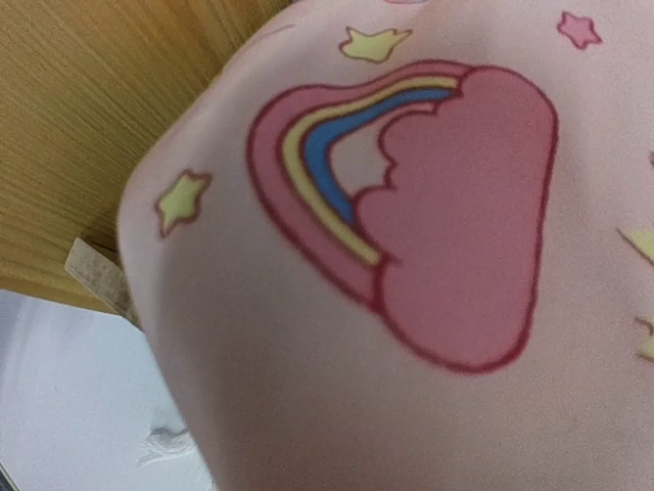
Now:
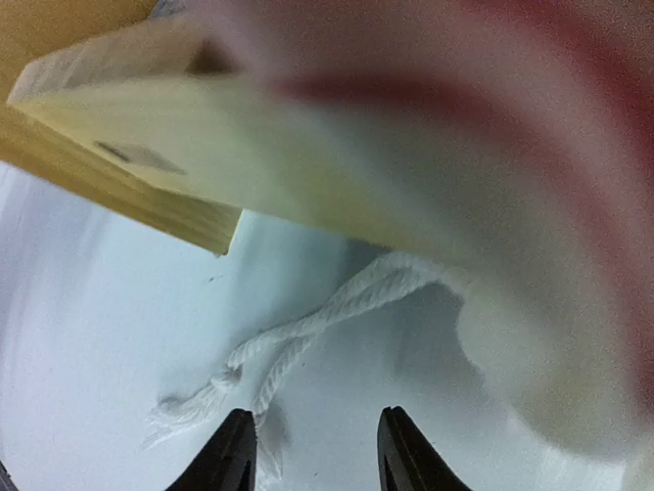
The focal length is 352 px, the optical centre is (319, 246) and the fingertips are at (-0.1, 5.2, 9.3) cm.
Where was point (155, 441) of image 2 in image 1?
[148, 461]
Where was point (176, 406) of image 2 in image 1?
[167, 438]
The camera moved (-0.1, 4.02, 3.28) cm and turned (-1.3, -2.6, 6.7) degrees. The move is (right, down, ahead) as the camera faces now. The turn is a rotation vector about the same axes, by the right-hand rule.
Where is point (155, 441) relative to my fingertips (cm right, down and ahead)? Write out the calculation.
In image 1: (148, 461)
Lens distortion: too large to triangulate
Estimated depth ~ 13.0 cm
Right of the camera ~ -7.4 cm
Down from the camera ~ 8.8 cm
From the fingertips = (right, down, depth) - fingertips = (-7.4, 8.8, 13.0) - (-0.1, 5.2, 9.3) = (-7.3, 3.6, 3.7) cm
Would closing now pinch that exact spot? no
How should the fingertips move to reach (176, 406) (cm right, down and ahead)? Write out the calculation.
In image 1: (167, 438)
Lens distortion: too large to triangulate
Estimated depth ~ 13.1 cm
Right of the camera ~ -6.1 cm
Down from the camera ~ 6.8 cm
From the fingertips = (right, down, depth) - fingertips = (-6.1, 6.8, 13.1) - (-0.1, 5.2, 9.3) = (-6.0, 1.6, 3.8) cm
Would closing now pinch that exact spot? no
